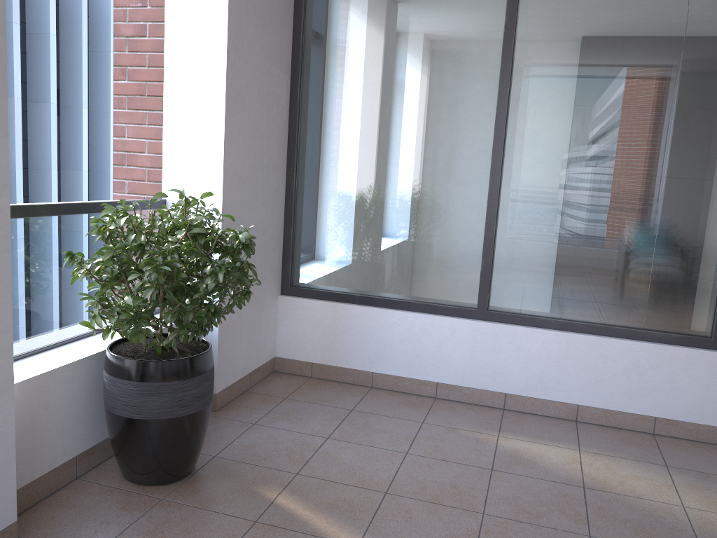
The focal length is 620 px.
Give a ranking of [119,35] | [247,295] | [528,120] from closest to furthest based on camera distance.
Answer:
1. [247,295]
2. [119,35]
3. [528,120]

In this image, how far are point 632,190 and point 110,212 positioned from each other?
2.60 meters

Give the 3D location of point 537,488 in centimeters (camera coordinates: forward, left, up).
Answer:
(270, -78, -95)

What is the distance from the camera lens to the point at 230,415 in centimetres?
326

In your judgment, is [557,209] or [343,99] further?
[343,99]

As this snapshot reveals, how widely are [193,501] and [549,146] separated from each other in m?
2.52

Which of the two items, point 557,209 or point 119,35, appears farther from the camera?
point 557,209

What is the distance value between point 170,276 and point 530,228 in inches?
81.4

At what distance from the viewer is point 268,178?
3.62 metres

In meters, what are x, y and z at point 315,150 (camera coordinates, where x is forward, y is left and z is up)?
(3.80, 0.26, 0.72)

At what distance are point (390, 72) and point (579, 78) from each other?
1044 mm

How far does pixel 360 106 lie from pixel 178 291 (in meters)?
1.76

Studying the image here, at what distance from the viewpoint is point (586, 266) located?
11.3 feet

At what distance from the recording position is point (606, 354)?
341cm

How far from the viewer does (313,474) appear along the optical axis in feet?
8.84

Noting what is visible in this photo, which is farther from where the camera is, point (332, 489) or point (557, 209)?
point (557, 209)

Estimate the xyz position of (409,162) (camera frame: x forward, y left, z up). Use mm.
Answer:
(3646, -298, 627)

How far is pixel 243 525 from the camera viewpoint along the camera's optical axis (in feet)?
7.48

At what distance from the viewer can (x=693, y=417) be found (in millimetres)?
3319

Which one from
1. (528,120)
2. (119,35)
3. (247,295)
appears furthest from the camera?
(528,120)

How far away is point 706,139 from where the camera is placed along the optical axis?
3.19 meters

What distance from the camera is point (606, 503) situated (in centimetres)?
261

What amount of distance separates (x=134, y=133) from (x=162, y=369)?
1.44 meters
